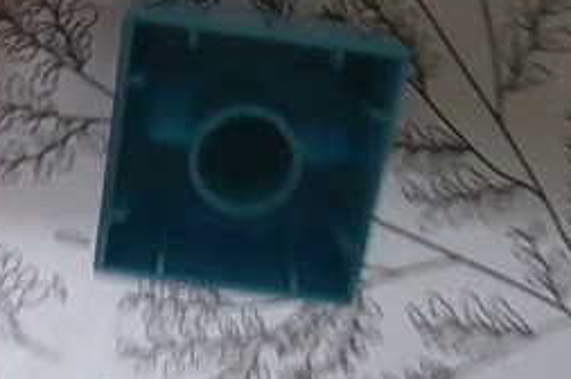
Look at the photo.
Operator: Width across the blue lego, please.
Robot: about 3.2 centimeters
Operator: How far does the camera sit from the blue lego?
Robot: about 10.6 centimeters
